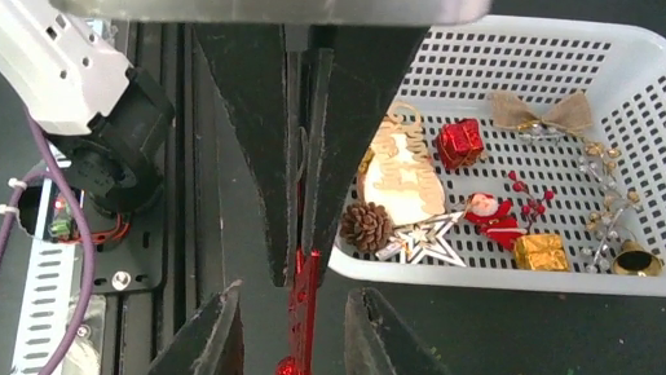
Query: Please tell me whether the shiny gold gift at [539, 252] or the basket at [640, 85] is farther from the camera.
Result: the basket
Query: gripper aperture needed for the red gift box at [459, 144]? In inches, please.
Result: 1.6 inches
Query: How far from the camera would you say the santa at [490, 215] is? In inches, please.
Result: 18.1 inches
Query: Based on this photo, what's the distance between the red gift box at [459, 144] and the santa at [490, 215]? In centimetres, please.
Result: 7.1 centimetres
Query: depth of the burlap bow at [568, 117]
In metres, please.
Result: 0.529 metres
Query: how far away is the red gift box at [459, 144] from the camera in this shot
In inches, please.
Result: 18.9 inches
